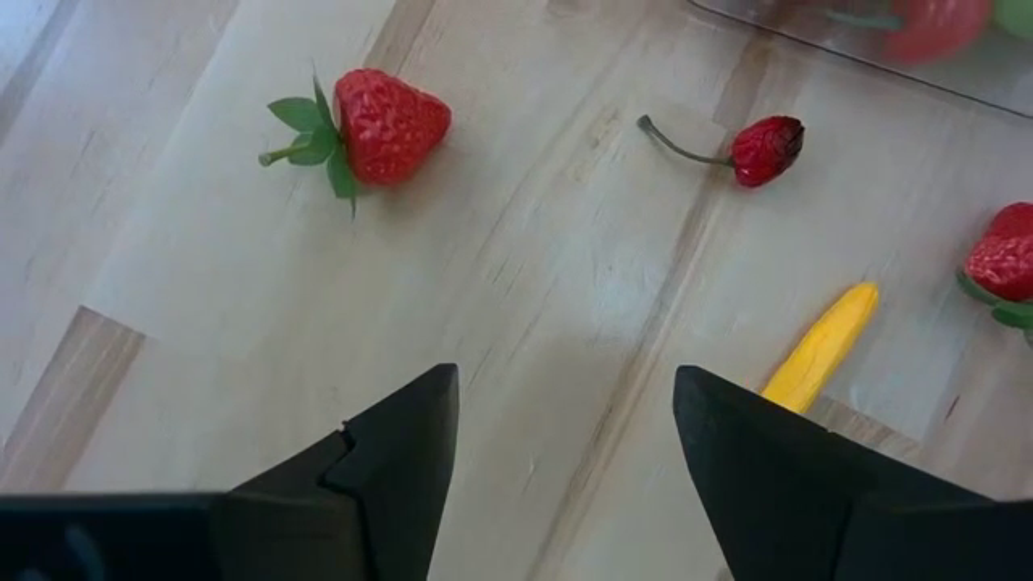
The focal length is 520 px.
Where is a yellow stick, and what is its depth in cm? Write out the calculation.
Location: (794, 386)
Edge pixels: (809, 333), (843, 357)
Apparent span = √((843 − 809)² + (357 − 333)²) = 42 px
True span ≈ 1.2 cm
Depth = focal length × true span / apparent span = 520 × 1.2 / 42 = 14.9 cm
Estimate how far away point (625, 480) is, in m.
0.17
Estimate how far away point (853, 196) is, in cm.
17.3
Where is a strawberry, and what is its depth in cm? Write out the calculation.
Location: (396, 120)
Edge pixels: (357, 176), (404, 82)
Apparent span = √((404 − 357)² + (176 − 82)²) = 105 px
True span ≈ 2.9 cm
Depth = focal length × true span / apparent span = 520 × 2.9 / 105 = 14.4 cm
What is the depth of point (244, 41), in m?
0.17
